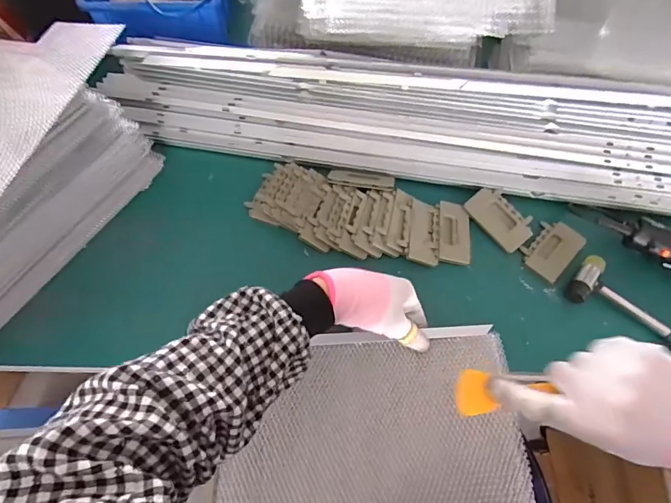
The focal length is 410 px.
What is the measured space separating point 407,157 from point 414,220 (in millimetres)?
105

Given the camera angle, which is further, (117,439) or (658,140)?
(658,140)

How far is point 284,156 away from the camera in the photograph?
0.57 m

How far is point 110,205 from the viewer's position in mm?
535

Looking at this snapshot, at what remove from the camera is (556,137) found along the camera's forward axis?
53.8cm

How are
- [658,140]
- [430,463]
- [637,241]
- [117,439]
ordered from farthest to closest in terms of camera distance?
[658,140] > [637,241] > [430,463] > [117,439]

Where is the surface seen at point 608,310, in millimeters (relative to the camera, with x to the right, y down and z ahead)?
(323, 70, 471)

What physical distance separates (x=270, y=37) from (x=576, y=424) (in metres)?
0.65

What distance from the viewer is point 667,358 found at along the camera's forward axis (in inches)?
11.35

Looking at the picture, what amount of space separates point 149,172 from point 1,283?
203 millimetres

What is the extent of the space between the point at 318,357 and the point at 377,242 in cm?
15.4

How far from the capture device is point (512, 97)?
54.4 centimetres

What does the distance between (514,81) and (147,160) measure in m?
0.50

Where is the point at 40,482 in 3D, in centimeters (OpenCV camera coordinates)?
(-15.5, 12.2, 22.6)

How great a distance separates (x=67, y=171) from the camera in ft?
1.53

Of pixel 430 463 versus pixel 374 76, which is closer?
pixel 430 463

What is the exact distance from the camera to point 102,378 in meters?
0.27

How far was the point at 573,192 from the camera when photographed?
0.53 meters

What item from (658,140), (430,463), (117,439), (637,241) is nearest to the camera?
(117,439)

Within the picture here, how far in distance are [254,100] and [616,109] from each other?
490 mm

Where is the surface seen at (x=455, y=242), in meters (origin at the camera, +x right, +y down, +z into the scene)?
(0.152, -0.011, 0.513)

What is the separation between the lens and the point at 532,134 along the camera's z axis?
0.54 meters
